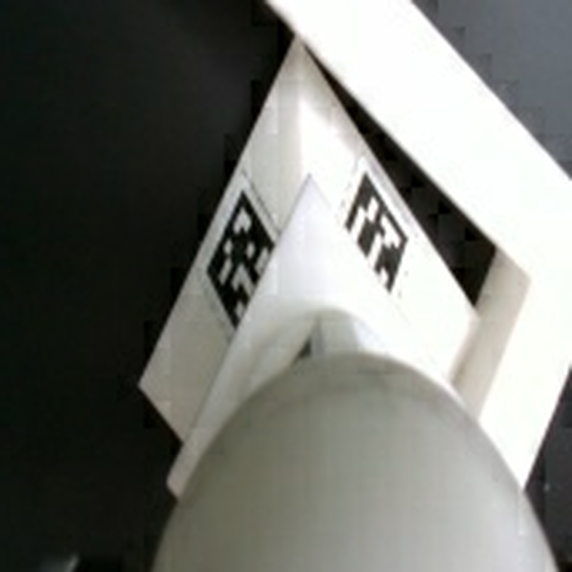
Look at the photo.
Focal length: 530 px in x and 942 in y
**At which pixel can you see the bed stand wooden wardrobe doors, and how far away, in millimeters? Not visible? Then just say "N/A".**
N/A

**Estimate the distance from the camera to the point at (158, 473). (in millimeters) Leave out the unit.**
205

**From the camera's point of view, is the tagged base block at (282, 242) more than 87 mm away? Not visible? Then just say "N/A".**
Yes

